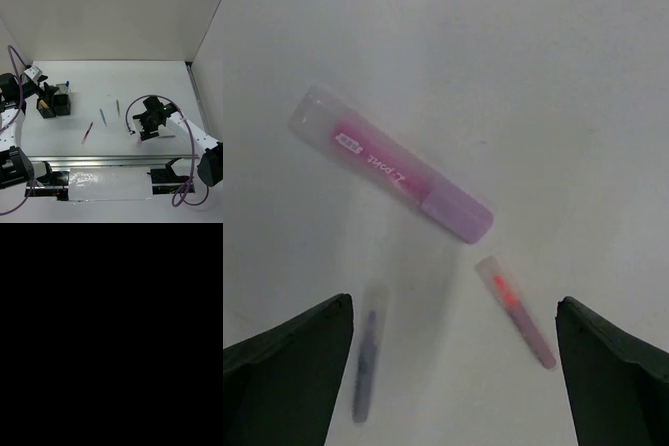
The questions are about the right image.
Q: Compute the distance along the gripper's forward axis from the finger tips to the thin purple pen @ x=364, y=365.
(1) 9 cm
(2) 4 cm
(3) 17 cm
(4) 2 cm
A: (2)
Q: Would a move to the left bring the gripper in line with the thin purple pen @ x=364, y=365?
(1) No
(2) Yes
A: (2)
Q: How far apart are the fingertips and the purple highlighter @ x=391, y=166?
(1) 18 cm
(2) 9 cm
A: (2)
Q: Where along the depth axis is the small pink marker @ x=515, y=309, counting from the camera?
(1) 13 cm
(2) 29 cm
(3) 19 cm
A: (2)
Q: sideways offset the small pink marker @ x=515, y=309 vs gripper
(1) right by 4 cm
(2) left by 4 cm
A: (1)
